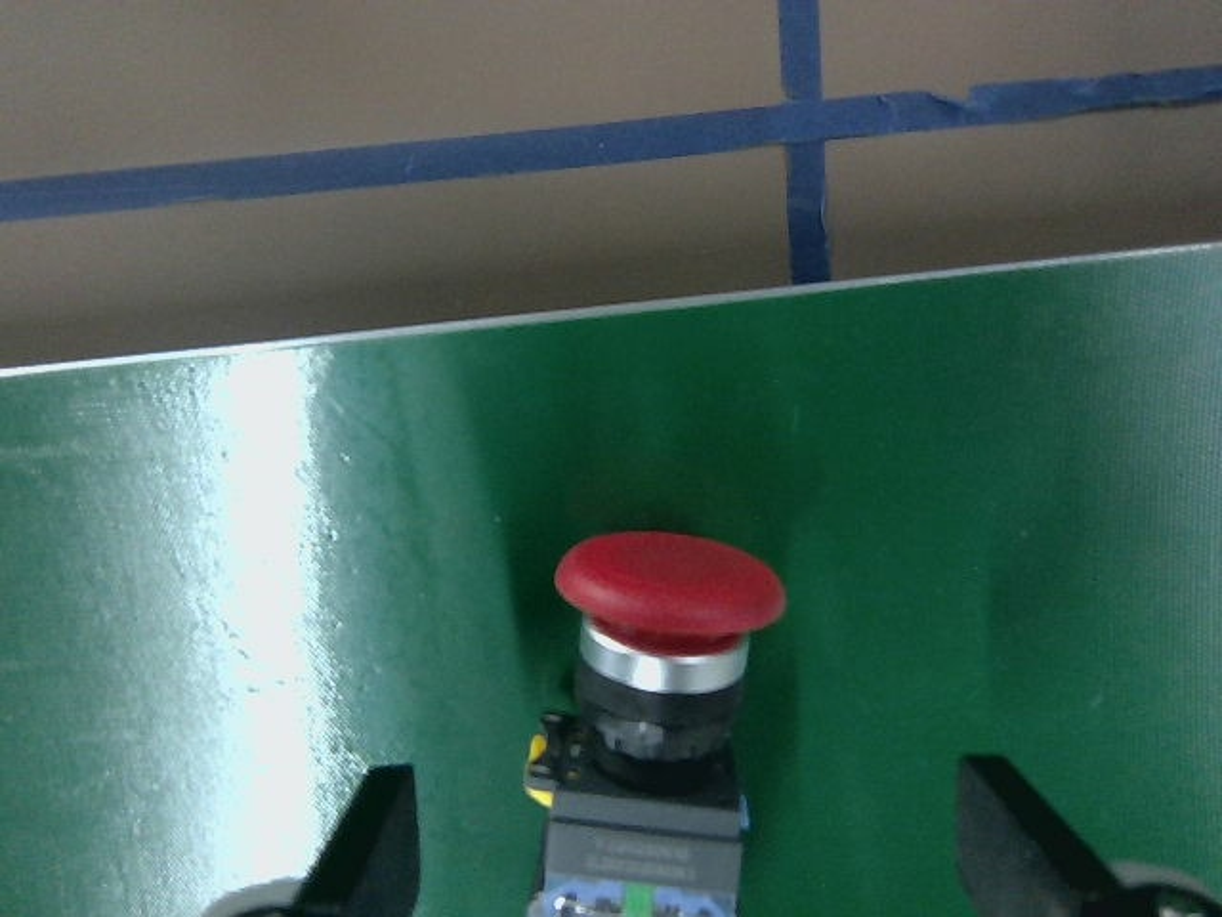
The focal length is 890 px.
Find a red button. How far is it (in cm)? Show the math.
Position in the image: (669, 593)
Endpoints: (557, 583), (783, 605)
Apparent span = √((783 − 557)² + (605 − 583)²) = 227 px
True span ≈ 4.1 cm
Distance = focal length × true span ÷ apparent span = 890 × 4.1 ÷ 227 = 16.1 cm
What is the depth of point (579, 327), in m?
0.166
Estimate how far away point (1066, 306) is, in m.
0.164
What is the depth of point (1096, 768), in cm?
17.8
